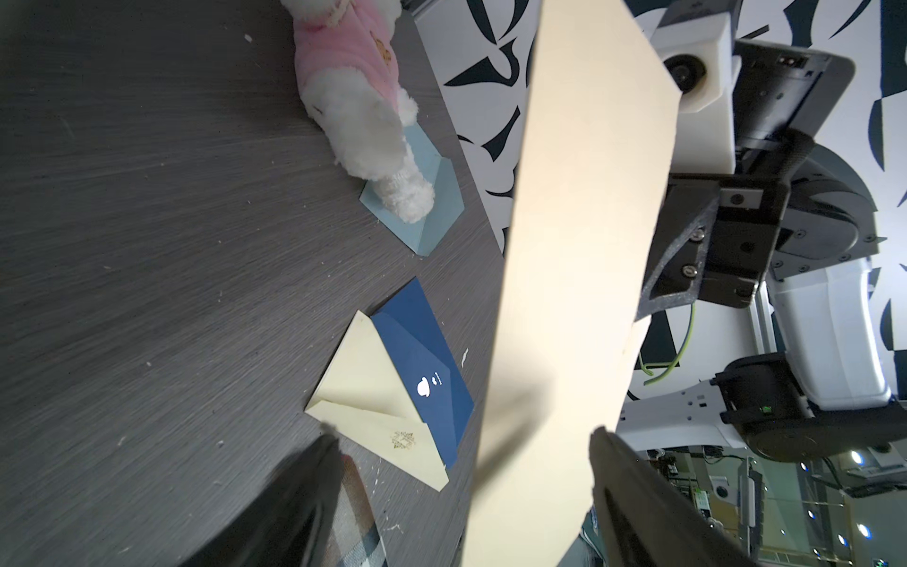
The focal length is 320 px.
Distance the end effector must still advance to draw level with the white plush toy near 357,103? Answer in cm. Close to 23.2 centimetres.
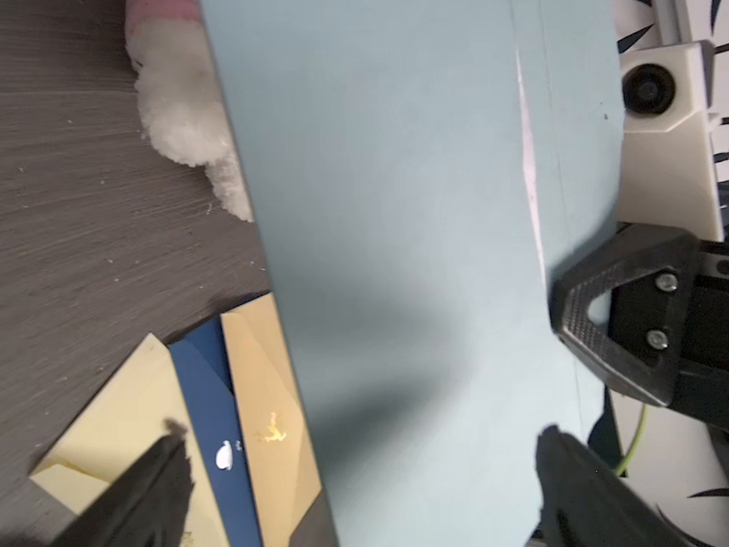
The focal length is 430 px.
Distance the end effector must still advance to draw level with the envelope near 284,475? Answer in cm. Close to 19.3 centimetres.
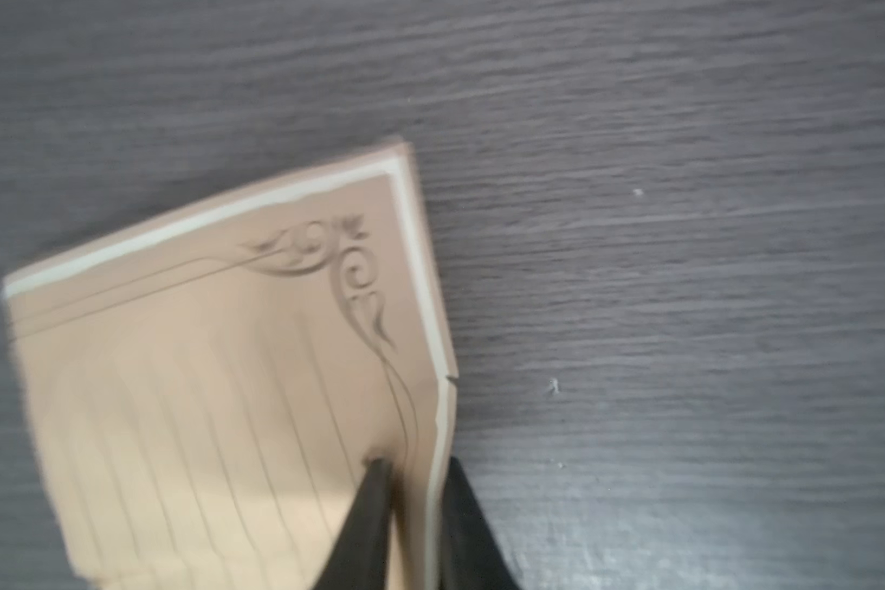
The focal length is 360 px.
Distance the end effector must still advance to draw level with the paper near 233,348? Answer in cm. Close to 1.4 centimetres.
